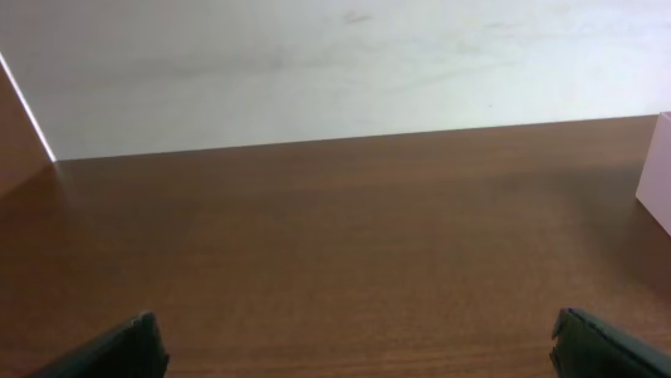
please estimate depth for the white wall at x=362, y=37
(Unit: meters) 0.565 m
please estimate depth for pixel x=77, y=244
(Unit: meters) 0.480 m
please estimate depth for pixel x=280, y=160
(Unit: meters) 0.600 m
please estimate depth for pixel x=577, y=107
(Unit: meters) 0.577 m
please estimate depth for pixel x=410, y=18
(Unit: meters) 0.545 m
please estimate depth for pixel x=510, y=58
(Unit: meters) 0.555 m
